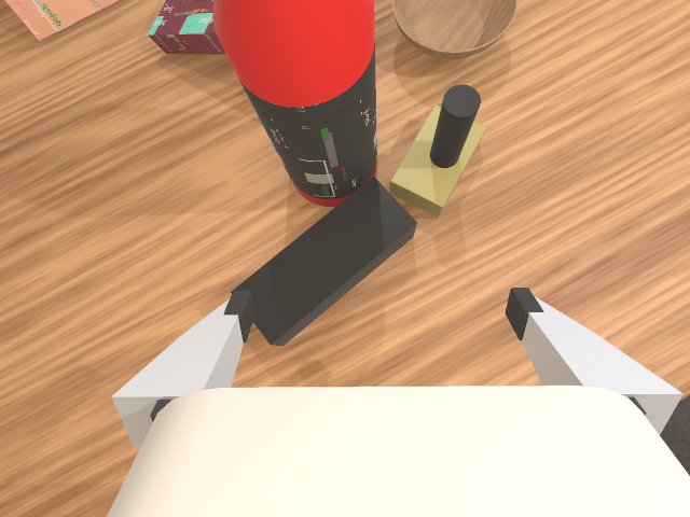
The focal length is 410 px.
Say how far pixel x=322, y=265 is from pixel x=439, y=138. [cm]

Approx. 10.0 cm

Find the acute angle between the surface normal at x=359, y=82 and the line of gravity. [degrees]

Approx. 90 degrees

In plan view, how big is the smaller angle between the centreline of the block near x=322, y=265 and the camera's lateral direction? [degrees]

Approx. 40 degrees

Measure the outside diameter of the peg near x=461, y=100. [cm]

Approx. 1.9 cm

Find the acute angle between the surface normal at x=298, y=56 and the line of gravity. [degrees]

Approx. 65 degrees

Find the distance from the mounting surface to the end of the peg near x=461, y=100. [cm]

Approx. 5.9 cm

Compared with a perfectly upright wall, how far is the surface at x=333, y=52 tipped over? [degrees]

Approx. 24 degrees

